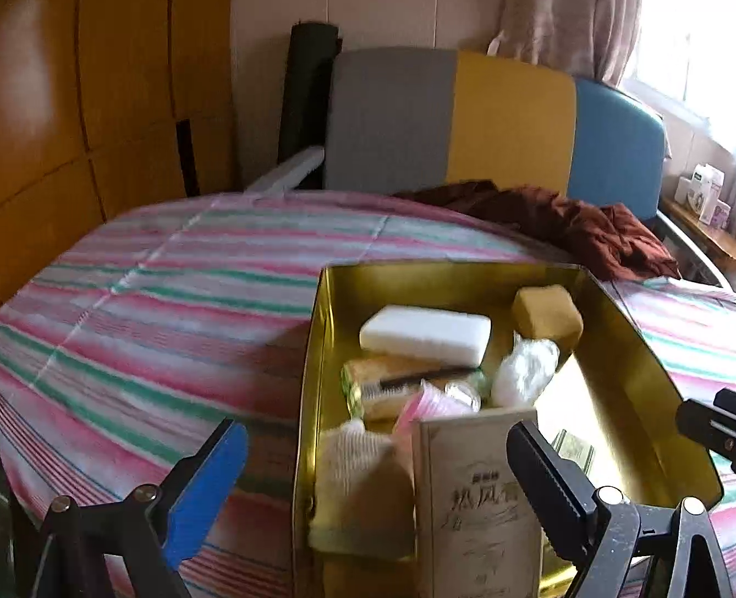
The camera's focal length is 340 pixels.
1. Which is farther from the spot the photo was taken from, point [564, 280] or point [309, 274]? Use a full sentence.
Comparing point [309, 274] and point [564, 280], the more distant object is point [309, 274].
2. What's the depth of point [275, 163] in this frame (centimetres)? Use a full sentence.
From the lens, point [275, 163] is about 134.2 cm away.
3. Which is the far one, point [210, 479] or point [376, 187]? Use a full sentence.
Depth comparison of point [210, 479] and point [376, 187]: the farther is point [376, 187].
